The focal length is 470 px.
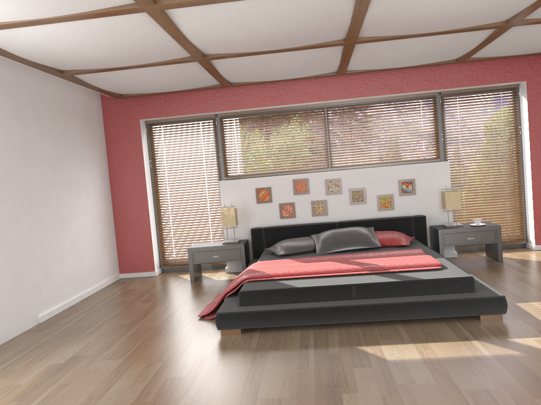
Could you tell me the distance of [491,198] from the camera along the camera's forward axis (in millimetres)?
6051

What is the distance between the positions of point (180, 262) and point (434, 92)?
4.04m

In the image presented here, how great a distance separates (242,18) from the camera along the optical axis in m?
3.31

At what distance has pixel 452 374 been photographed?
8.75 feet

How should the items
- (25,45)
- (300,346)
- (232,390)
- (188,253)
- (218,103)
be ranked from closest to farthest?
(232,390)
(300,346)
(25,45)
(188,253)
(218,103)

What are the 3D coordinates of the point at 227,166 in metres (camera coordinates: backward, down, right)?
(-6.30, -0.49, -0.58)

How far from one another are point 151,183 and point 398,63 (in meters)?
3.54

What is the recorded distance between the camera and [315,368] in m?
2.91

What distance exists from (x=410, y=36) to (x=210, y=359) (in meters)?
3.24

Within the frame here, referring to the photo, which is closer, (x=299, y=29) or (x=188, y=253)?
(x=299, y=29)

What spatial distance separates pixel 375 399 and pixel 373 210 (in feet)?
12.0

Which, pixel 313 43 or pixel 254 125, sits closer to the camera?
pixel 313 43

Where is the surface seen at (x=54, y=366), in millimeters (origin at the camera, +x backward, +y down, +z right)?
(-3319, 1166, -1529)

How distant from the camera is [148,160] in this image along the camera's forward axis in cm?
641

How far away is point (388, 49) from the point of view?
4.58m

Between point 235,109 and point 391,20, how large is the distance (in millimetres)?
2796

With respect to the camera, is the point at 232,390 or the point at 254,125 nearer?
the point at 232,390

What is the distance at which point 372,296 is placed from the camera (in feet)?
12.1

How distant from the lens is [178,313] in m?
4.40

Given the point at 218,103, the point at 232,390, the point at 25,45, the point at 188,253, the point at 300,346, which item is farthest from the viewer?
the point at 218,103

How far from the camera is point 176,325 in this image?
159 inches

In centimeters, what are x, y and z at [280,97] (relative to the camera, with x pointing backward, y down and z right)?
(-602, -135, 13)

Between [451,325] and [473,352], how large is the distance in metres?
0.52
